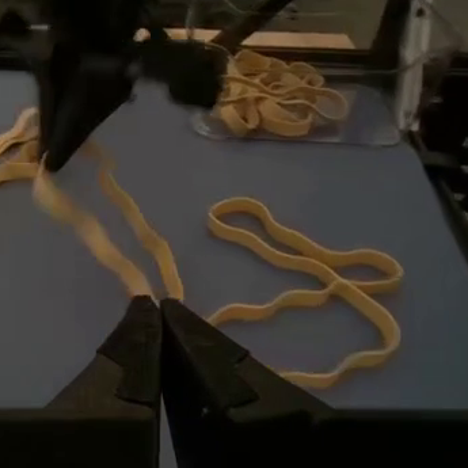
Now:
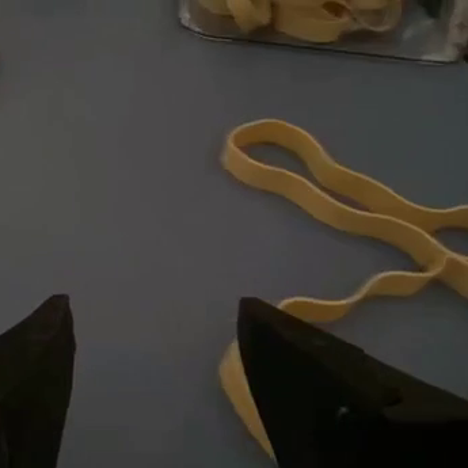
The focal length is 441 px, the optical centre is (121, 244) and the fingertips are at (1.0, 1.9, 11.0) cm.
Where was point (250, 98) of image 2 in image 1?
[234, 181]
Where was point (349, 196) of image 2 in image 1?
[290, 245]
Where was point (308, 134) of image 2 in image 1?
[264, 206]
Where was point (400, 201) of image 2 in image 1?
[317, 248]
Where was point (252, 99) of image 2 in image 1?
[236, 182]
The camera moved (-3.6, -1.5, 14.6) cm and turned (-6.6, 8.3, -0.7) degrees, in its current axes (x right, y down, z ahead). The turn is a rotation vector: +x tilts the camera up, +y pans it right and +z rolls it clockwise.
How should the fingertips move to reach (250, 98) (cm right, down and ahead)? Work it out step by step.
In image 1: (234, 181)
Lens distortion: small
Without the rotation = (234, 181) rotated by (6.6, -8.3, 0.7) degrees = (171, 131)
Parallax in x = 171 - 250 = -79 px
Pixels from centre = 171 - 121 = 50 px
Depth = (focal length * move right - pixels from centre * move ahead) / parallax = (441 * (-3.6) - 50 * 14.6) / (-79) = (-1587.6 - 730) / (-79) = -2317.6 / (-79) = 29.3 cm
Right of the camera = (x - centre x) * depth / focal length = (250 - 121) * 29.3 / 441 = 8.6 cm
Down from the camera = (y - centre y) * depth / focal length = (98 - 244) * 29.3 / 441 = -9.7 cm
Offset = (right, down, depth) - fingertips = (8.6, -9.7, 29.3) - (1.0, 1.9, 11.0) = (7.6, -11.6, 18.3) cm
Between the fingers? no
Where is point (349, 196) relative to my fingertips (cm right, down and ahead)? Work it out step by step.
In image 1: (290, 245)
Lens distortion: small
Without the rotation = (290, 245) rotated by (6.6, -8.3, 0.7) degrees = (221, 197)
Parallax in x = 221 - 349 = -128 px
Pixels from centre = 221 - 121 = 100 px
Depth = (focal length * move right - pixels from centre * move ahead) / parallax = (441 * (-3.6) - 100 * 14.6) / (-128) = (-1587.6 - 1460) / (-128) = -3047.6 / (-128) = 23.8 cm
Right of the camera = (x - centre x) * depth / focal length = (349 - 121) * 23.8 / 441 = 12.3 cm
Down from the camera = (y - centre y) * depth / focal length = (196 - 244) * 23.8 / 441 = -2.6 cm
Offset = (right, down, depth) - fingertips = (12.3, -2.6, 23.8) - (1.0, 1.9, 11.0) = (11.3, -4.5, 12.8) cm
Between the fingers? no
